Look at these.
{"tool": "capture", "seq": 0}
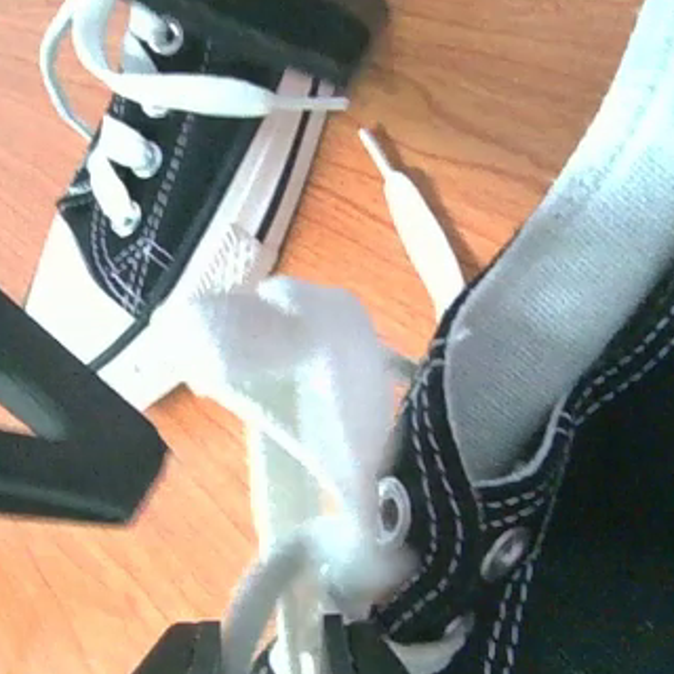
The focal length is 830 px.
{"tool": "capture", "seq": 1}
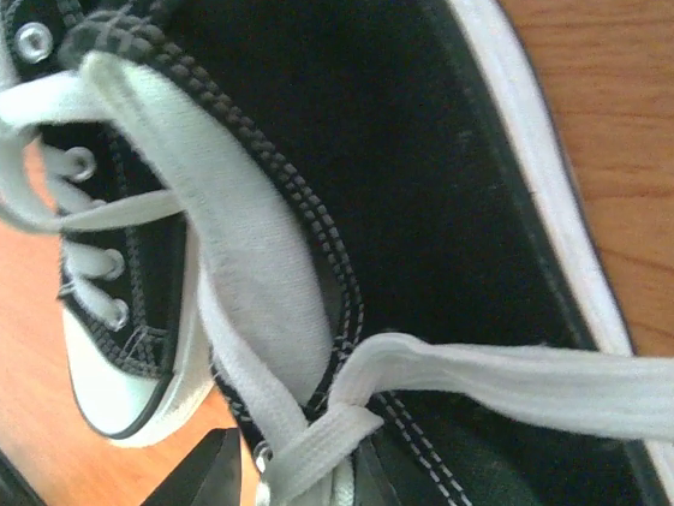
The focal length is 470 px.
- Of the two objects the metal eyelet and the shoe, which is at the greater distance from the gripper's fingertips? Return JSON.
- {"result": "metal eyelet"}
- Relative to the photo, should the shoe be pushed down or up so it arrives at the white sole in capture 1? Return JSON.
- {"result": "up"}
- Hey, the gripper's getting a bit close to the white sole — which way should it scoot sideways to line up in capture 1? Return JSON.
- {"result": "right"}
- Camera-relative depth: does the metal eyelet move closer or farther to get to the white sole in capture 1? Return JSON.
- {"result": "closer"}
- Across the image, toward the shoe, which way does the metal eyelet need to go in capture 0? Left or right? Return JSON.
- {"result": "left"}
